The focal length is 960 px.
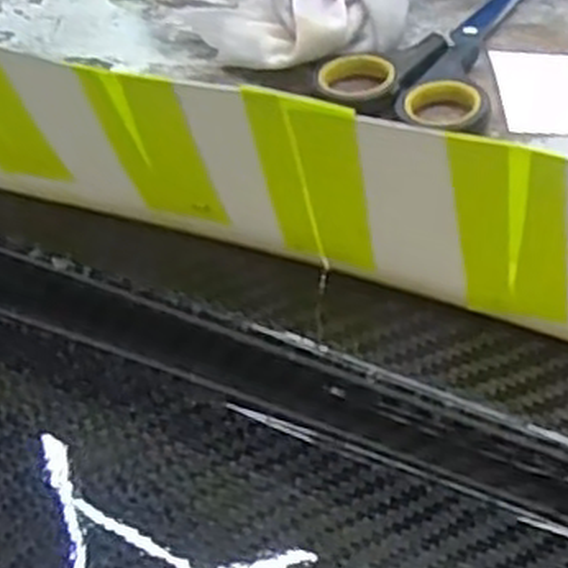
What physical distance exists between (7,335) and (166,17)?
0.647ft

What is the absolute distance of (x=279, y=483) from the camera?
172mm

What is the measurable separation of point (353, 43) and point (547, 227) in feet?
0.69

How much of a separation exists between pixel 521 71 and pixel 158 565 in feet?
0.81

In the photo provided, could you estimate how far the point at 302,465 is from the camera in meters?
0.17

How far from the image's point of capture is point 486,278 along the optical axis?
159 millimetres

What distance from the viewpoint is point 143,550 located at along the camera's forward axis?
0.537 feet

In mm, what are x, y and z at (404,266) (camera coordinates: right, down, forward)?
(21, -3, 167)

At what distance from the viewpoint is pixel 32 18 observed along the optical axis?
362 millimetres

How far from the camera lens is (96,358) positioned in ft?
0.64

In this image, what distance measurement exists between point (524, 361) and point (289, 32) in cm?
19.7

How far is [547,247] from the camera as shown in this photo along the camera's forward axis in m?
0.15

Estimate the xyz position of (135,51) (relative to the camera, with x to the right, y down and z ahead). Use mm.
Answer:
(-51, -82, 343)

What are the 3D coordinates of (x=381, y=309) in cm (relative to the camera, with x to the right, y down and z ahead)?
(1.8, 0.5, 17.0)

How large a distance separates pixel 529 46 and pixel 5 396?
0.827 ft

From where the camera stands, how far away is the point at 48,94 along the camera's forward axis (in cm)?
17.2

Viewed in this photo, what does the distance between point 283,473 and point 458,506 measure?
0.03 m

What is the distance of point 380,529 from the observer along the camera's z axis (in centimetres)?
16.3
